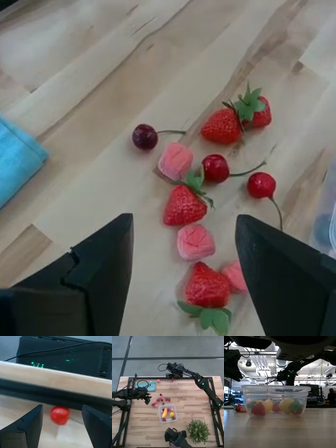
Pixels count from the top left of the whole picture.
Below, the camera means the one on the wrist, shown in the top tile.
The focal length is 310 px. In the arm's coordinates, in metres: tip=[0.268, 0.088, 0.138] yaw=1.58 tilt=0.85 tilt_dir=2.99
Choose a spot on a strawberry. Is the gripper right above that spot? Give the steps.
Strawberry: at (205, 284)
Where the gripper would land: (140, 285)
Gap right in the image ≈ 0.044 m
Gap up in the image ≈ -0.002 m
Image right, in the arm's axes = (cos(yaw), sin(yaw)) = (cos(1.58), sin(1.58)) = (-0.009, 1.000)
Image up, in the arm's axes = (-sin(yaw), cos(yaw)) = (-1.000, -0.009)
Move = gap right × image right + gap up × image up = 0.044 × (-0.009, 1.000) + (-0.002) × (-1.000, -0.009) = (0.002, 0.044) m
Goal = tip + move = (0.268, 0.088) + (0.002, 0.044) = (0.270, 0.132) m
Length of the move = √(0.002² + 0.044²) = 0.044 m
Lined up (within 0.02 m)? 0.044 ≥ 0.02, so no
